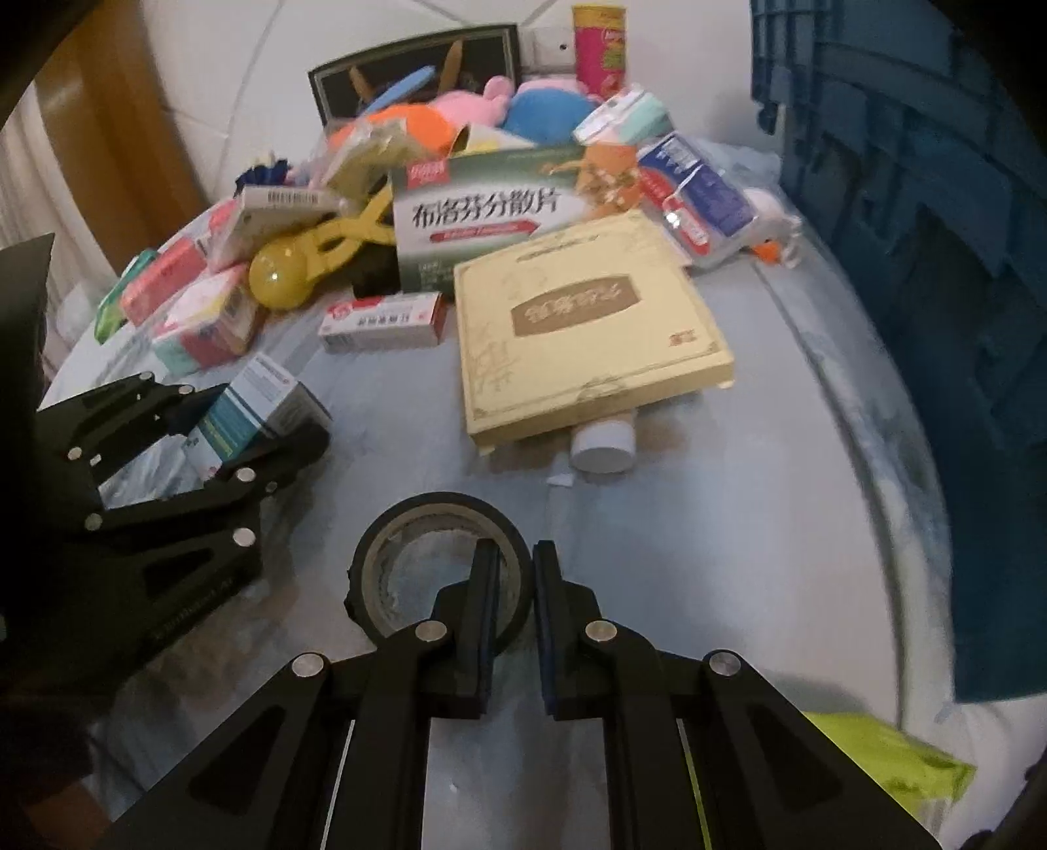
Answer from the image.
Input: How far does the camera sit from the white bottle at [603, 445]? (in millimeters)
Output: About 143 mm
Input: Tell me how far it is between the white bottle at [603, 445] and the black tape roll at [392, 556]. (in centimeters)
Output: About 8.2 cm
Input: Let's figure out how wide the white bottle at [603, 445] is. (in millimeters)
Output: About 24 mm
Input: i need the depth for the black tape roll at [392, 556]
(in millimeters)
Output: About 122 mm
